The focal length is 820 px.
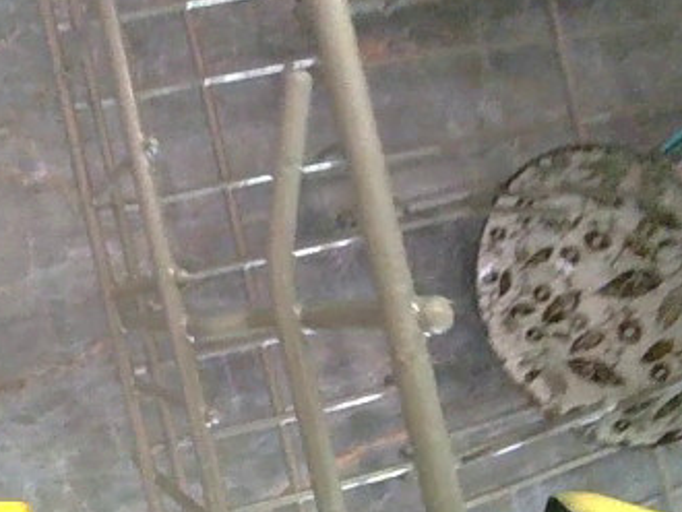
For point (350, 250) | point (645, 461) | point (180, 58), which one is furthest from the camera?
point (645, 461)

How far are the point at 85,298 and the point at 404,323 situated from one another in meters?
0.240

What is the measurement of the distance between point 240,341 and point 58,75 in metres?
0.130

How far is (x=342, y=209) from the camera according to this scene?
36.0cm

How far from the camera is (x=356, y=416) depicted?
1.162 ft

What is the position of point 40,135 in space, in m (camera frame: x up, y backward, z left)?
(0.048, -0.310, 0.118)

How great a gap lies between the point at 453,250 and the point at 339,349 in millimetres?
73

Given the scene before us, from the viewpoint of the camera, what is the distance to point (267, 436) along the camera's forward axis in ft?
1.107

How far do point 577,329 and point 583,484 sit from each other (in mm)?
83

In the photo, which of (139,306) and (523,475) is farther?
(523,475)

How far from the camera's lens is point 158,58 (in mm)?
332

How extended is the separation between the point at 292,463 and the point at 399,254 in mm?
259

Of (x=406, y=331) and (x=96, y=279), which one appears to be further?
(x=96, y=279)

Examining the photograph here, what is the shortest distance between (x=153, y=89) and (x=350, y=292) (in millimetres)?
120

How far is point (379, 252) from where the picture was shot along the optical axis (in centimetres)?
9.8

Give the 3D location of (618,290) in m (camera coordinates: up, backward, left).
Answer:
(-0.015, -0.363, -0.120)

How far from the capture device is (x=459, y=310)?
1.247ft

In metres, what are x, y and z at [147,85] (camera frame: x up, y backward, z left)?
(0.070, -0.329, 0.080)

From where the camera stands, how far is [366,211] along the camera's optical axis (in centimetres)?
9.8

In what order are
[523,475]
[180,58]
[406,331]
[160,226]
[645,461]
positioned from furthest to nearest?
[645,461], [523,475], [180,58], [160,226], [406,331]

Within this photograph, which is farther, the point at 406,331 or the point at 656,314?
the point at 656,314

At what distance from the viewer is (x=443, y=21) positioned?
391 mm

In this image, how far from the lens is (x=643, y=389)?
1.122ft
